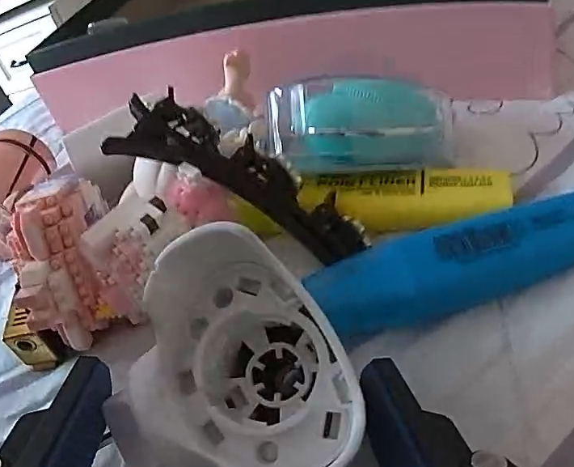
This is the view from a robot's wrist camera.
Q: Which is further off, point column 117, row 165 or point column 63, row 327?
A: point column 117, row 165
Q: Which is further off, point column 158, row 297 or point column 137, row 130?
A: point column 137, row 130
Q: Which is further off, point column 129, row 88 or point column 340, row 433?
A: point column 129, row 88
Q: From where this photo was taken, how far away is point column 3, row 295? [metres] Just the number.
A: 0.190
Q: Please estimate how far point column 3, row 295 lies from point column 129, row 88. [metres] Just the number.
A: 0.131
